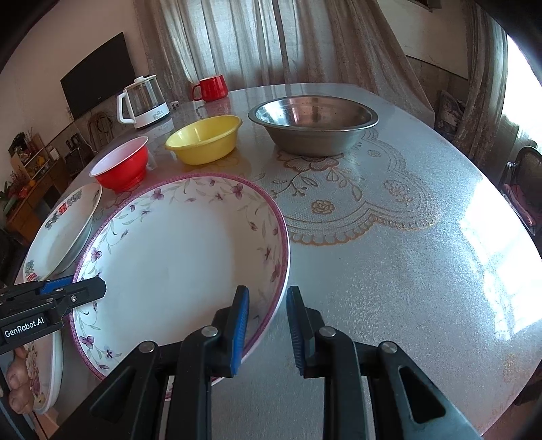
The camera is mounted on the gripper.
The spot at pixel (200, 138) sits 12.0 in from the camera.
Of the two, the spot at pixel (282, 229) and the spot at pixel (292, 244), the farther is the spot at pixel (292, 244).
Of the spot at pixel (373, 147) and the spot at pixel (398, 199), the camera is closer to the spot at pixel (398, 199).
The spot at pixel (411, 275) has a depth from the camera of 5.2 in.
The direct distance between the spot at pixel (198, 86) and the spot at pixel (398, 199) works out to 28.2 in.
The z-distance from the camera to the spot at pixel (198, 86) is 22.0 in.
